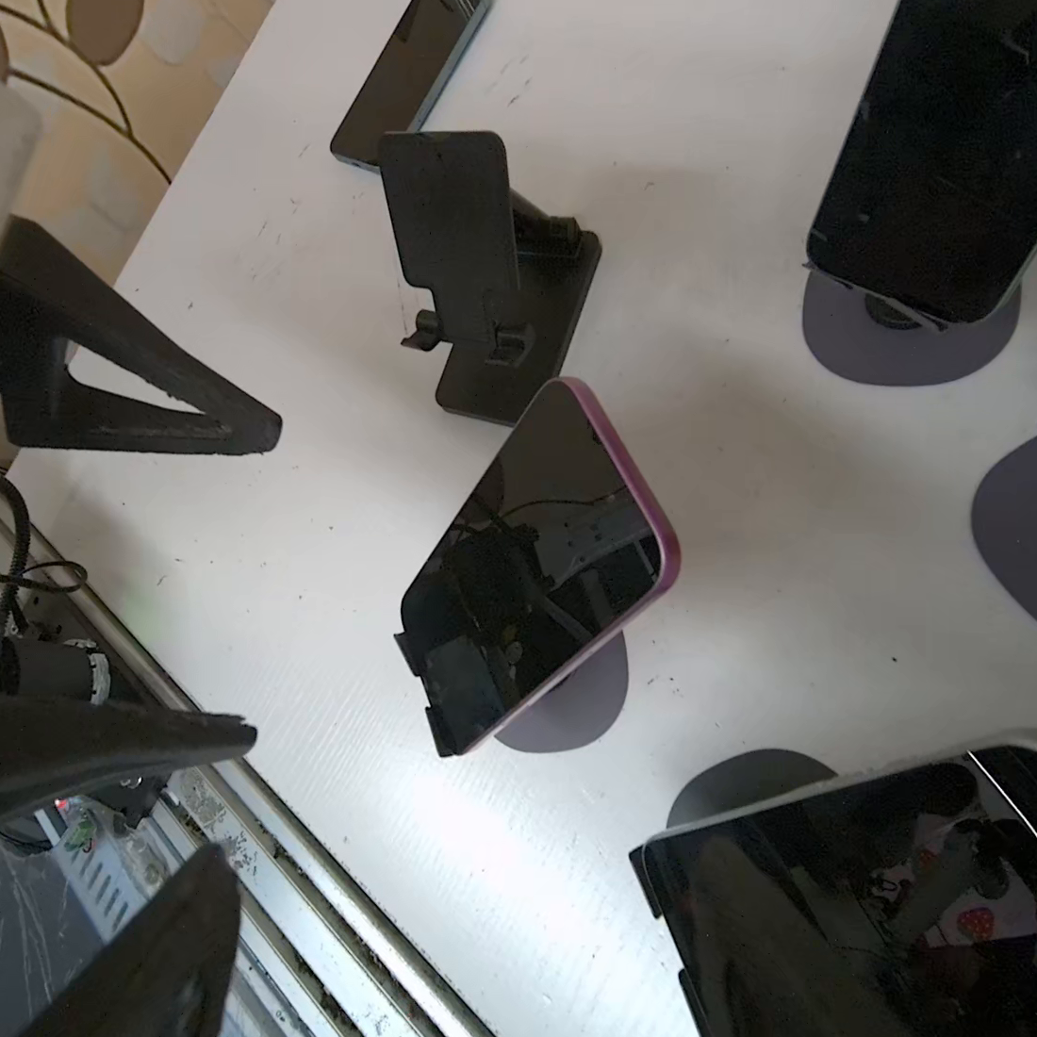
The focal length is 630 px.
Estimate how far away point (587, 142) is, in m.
0.387
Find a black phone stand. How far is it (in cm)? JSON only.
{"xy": [502, 263], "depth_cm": 29.1}
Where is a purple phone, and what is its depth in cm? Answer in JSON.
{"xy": [559, 553], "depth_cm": 20.0}
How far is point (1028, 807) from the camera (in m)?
0.119
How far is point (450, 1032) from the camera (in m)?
0.291
